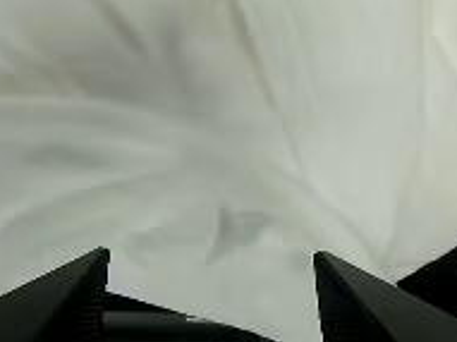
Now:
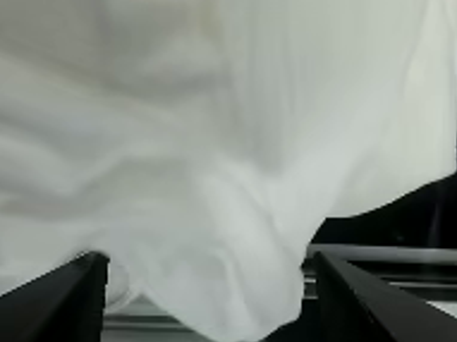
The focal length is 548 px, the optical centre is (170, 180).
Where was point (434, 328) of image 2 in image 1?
on the gripper
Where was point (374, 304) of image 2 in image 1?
on the gripper
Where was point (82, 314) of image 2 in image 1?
on the gripper
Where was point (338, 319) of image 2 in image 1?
on the gripper
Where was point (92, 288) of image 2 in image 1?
on the gripper
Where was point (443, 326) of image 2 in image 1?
on the gripper
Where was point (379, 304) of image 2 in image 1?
on the gripper
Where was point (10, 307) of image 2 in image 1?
on the gripper
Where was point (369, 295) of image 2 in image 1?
on the gripper
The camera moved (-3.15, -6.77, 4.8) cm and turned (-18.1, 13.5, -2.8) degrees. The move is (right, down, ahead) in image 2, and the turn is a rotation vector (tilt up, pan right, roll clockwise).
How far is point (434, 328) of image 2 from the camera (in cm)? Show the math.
In image 1: it moves with the camera, so can't triangulate
Depth ≈ 11.4 cm
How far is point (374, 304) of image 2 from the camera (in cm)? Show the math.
In image 1: it moves with the camera, so can't triangulate
Depth ≈ 13.3 cm
